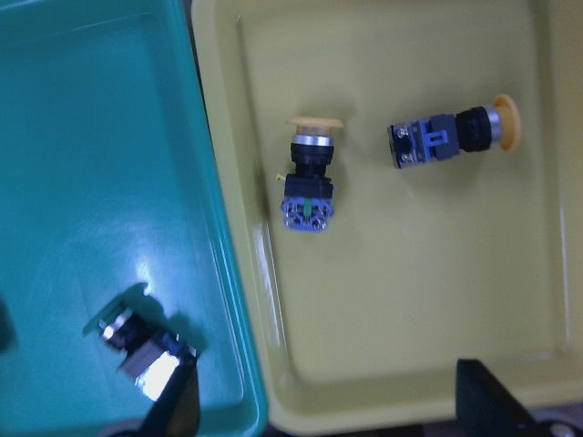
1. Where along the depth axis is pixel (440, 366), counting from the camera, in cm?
32.5 cm
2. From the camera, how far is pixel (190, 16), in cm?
27.3 cm
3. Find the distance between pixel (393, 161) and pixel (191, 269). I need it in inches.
6.6 in
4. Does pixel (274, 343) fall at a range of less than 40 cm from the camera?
yes
